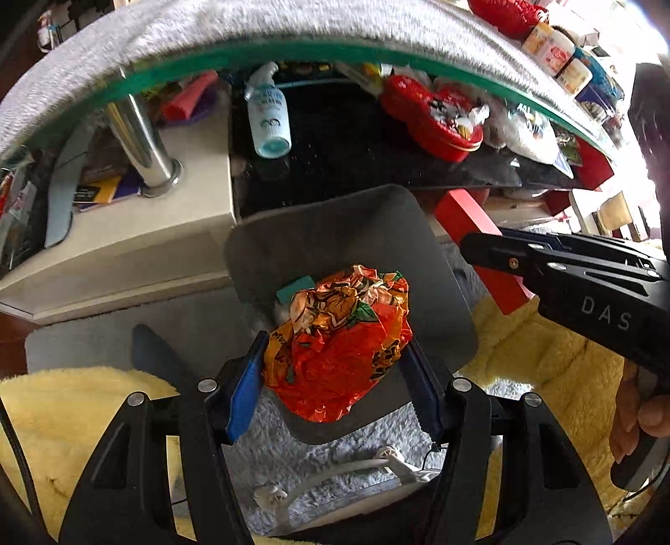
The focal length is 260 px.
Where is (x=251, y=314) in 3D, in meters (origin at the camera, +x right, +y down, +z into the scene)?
(-0.065, 0.034, 0.189)

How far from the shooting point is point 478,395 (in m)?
0.065

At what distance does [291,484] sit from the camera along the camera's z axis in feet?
1.063

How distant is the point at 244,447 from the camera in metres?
0.333

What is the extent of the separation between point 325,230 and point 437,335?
0.447 ft

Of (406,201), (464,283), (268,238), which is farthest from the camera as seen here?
(464,283)

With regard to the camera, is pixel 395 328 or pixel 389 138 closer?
pixel 395 328

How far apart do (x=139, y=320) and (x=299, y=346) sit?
0.430m

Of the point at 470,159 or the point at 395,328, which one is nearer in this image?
the point at 395,328

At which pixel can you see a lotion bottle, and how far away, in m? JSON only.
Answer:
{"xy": [268, 122], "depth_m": 0.223}

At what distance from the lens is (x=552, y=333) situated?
21.3 centimetres

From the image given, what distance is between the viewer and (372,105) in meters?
0.314

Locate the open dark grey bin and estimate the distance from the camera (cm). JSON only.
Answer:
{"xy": [377, 235], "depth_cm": 23.1}

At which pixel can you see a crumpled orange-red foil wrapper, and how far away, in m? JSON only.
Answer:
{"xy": [339, 340], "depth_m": 0.089}

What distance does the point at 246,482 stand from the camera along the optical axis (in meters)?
0.309

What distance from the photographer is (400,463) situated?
299 millimetres

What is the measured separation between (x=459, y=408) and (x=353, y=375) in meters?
0.042

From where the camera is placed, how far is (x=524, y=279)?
91 millimetres

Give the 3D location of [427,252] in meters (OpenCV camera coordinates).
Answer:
(0.088, -0.017, 0.236)

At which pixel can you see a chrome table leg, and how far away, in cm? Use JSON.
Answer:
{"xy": [143, 147], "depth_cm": 15.7}

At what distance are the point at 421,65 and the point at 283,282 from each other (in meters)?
0.180
